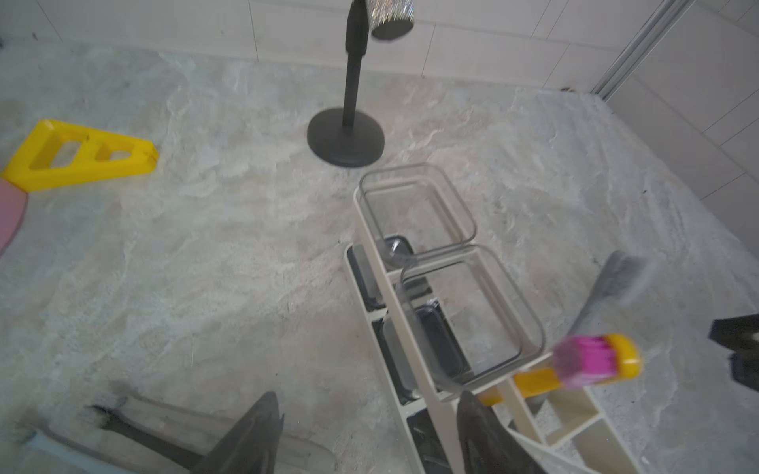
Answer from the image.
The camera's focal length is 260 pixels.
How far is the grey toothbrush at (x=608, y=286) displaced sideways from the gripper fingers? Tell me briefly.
That's 11.5 centimeters right.
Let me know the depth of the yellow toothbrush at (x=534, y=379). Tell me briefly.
It's about 13.6 centimeters away.
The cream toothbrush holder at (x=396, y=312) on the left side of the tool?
no
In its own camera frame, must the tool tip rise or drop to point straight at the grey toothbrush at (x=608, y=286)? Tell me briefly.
In the picture, up.
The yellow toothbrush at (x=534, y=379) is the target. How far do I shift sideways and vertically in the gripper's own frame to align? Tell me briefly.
Move the gripper 8.5 centimeters right and 2.9 centimeters down.
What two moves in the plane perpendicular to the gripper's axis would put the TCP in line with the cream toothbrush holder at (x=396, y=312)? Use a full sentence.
It's 1.8 centimeters right and 2.3 centimeters down in the gripper's frame.
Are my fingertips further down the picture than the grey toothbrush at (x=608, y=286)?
Yes.
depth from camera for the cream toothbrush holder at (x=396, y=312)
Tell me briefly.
It's roughly 17.0 centimeters from the lens.
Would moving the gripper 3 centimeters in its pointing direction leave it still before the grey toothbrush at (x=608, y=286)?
yes
